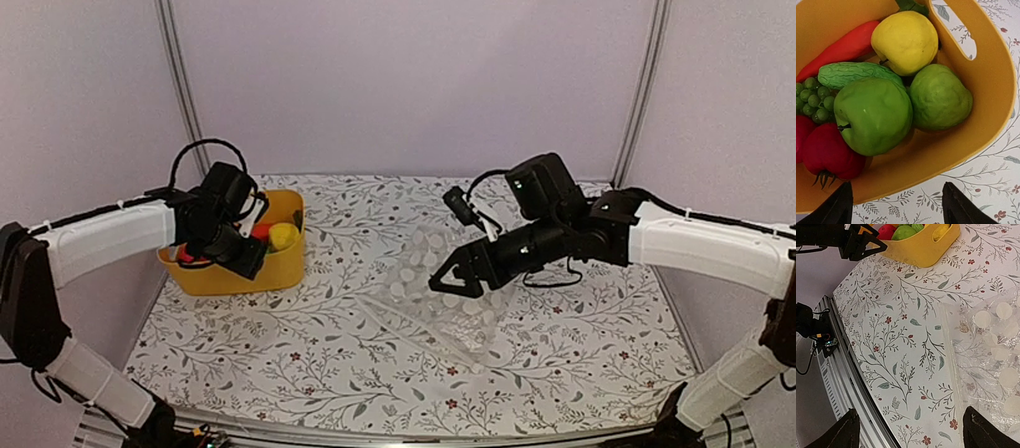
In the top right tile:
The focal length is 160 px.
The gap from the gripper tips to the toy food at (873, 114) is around 2.3 inches.
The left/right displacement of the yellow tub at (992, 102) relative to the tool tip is 2.8 inches right.
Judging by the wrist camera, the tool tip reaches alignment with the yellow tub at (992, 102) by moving up.
